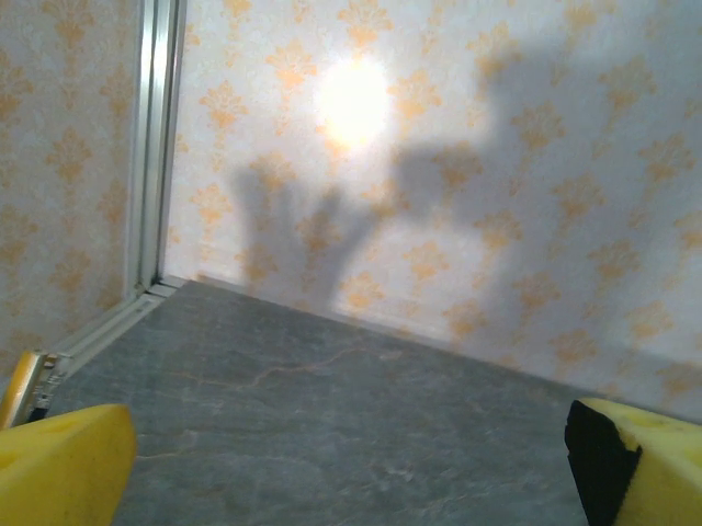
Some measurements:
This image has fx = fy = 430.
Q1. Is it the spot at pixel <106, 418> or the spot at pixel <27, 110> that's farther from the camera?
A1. The spot at pixel <27, 110>.

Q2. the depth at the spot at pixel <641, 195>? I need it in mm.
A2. 485 mm.

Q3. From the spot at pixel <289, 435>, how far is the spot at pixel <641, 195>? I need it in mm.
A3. 460 mm.

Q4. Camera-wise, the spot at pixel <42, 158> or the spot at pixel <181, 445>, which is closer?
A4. The spot at pixel <181, 445>.

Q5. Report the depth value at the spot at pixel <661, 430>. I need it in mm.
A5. 74 mm.

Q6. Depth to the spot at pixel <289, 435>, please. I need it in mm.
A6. 360 mm.

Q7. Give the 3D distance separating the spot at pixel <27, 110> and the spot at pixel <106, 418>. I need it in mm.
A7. 377 mm.

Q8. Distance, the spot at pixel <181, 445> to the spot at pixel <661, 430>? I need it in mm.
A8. 329 mm.

